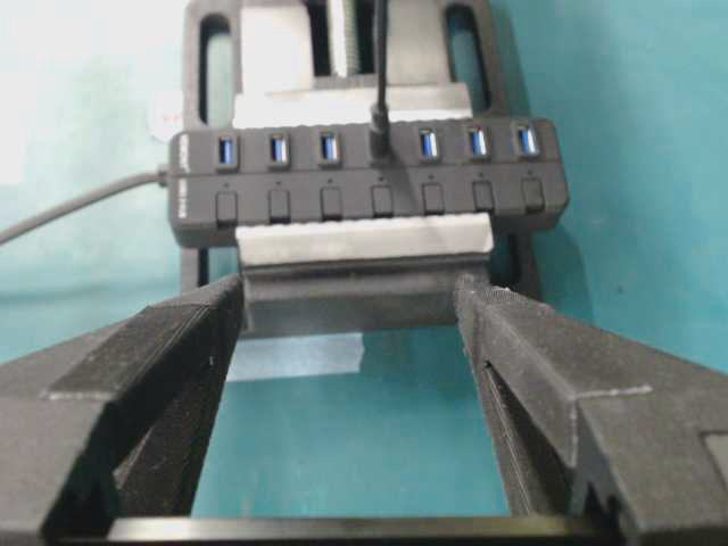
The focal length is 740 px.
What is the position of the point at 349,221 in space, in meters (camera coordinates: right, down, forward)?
(-0.004, -0.024, 0.292)

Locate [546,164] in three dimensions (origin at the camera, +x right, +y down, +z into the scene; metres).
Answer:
(0.077, -0.048, 0.306)

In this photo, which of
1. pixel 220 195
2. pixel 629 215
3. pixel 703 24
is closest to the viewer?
pixel 220 195

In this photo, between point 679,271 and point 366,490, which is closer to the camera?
point 366,490

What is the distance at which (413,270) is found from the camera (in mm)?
293

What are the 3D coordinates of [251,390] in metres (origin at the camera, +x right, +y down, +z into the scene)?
(-0.047, 0.048, 0.321)

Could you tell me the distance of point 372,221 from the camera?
11.51 inches

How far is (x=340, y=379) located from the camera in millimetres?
324

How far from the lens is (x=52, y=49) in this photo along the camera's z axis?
15.00 inches

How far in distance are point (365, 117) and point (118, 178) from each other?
12.8cm

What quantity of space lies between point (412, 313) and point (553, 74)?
0.165 metres

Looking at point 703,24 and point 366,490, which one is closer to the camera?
point 366,490

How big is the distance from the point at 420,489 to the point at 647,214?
17.5 cm

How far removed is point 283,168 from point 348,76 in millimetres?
59

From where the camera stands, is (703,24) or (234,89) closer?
(234,89)

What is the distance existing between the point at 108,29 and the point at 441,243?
22.4 centimetres

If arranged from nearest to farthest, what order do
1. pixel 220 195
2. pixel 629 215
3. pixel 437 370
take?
pixel 220 195 < pixel 437 370 < pixel 629 215

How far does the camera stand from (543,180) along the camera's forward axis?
30.3cm

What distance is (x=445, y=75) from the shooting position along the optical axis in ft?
1.151

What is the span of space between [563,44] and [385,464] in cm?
24.3

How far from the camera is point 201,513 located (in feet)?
0.988

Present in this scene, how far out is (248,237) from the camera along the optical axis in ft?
0.943

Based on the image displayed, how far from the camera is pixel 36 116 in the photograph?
0.366m
